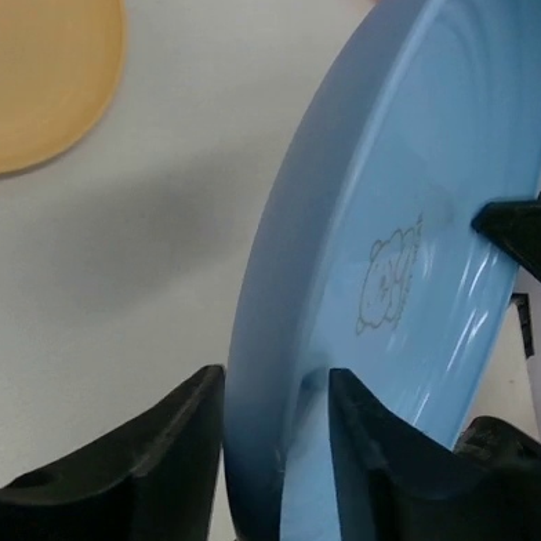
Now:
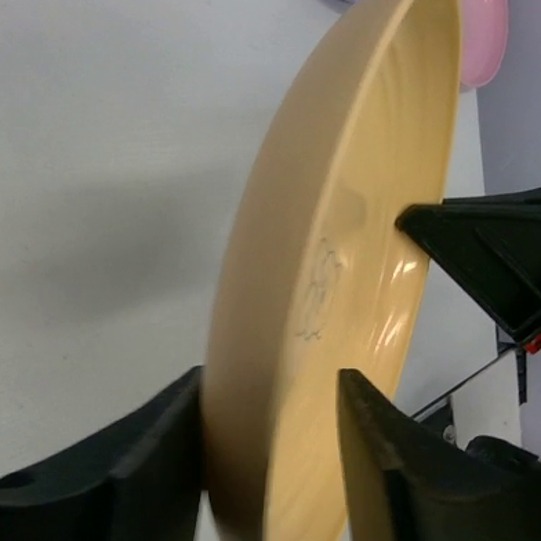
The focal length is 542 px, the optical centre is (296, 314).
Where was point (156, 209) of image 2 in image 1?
[34, 237]
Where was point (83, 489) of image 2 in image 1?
on the gripper
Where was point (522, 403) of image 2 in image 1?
[528, 357]
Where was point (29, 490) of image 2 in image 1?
on the gripper
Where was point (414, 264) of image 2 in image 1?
moved
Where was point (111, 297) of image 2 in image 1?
out of view
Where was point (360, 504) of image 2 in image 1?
on the gripper
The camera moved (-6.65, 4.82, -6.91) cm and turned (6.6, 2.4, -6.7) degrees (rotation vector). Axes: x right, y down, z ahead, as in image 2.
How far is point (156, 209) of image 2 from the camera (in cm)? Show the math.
Match in image 1: (34, 237)
Lens distortion: small
With the camera's turn undone = (34, 237) rotated by (-6.6, -2.4, 6.7) degrees = (16, 267)
Parallax in x = 16 - 156 = -140 px
Pixels from centre = 16 - 296 = -280 px
Depth = (focal length * move right - pixels from centre * move ahead) / parallax = (542 * (-6.65) - (-280) * (-6.91)) / (-140) = (-3604.3 - 1934.8) / (-140) = -5539.1 / (-140) = 39.6 cm
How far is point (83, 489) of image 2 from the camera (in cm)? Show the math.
Match in image 1: it moves with the camera, so can't triangulate
Depth: about 6.5 cm
